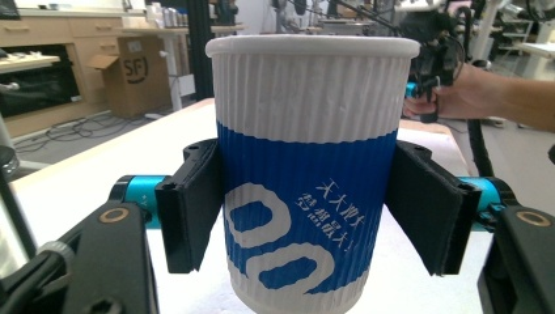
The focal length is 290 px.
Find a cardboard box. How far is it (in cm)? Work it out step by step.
Pixel: (134, 69)
Edges: (120, 38), (144, 113)
Apparent size = sqrt((144 - 120)^2 + (113 - 38)^2) = 79 px
Physical size ≈ 61.1 cm
Depth = focal length * physical size / apparent size = 290 * 61.1 / 79 = 224.3 cm
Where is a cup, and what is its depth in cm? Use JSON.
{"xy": [309, 89], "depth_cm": 6.9}
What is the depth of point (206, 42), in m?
1.335
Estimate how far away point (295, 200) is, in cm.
7.9
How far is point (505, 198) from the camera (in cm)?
7.5
